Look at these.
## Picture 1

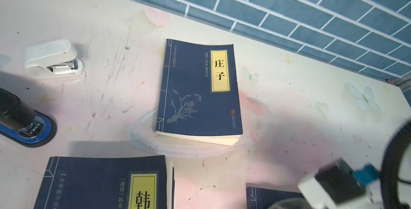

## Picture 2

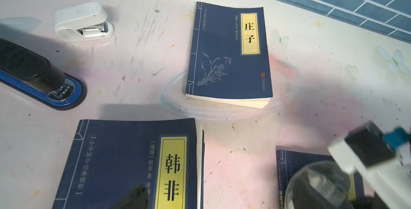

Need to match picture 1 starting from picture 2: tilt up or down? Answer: up
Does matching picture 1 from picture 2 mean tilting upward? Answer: yes
